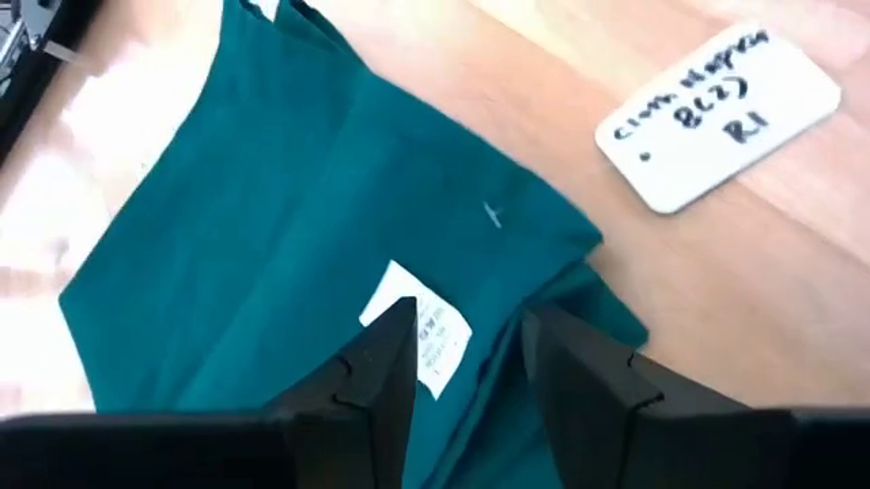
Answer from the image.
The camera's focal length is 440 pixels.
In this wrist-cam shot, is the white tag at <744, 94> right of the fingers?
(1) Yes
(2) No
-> 1
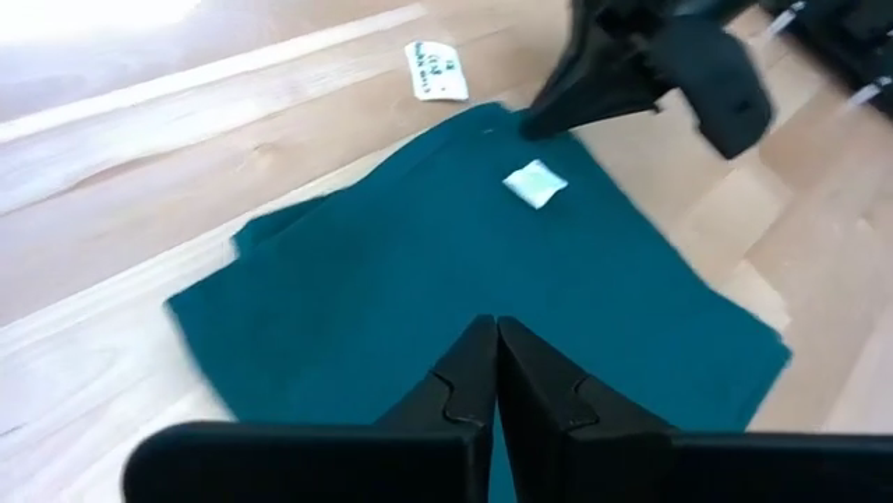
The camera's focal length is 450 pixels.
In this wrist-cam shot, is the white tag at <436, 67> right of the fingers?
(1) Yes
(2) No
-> 2
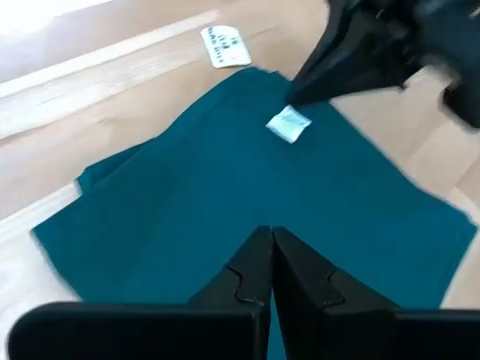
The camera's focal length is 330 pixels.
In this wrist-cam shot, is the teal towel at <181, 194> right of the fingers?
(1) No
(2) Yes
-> 1
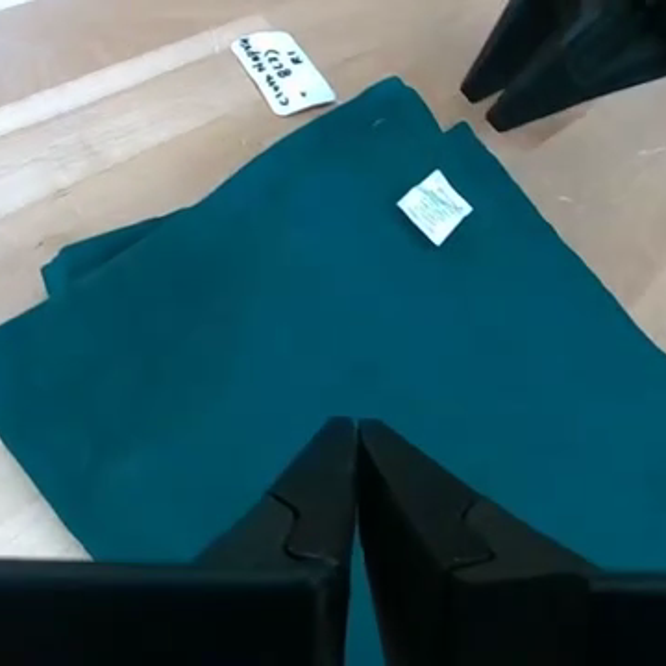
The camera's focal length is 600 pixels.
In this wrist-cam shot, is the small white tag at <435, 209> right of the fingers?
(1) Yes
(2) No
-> 1
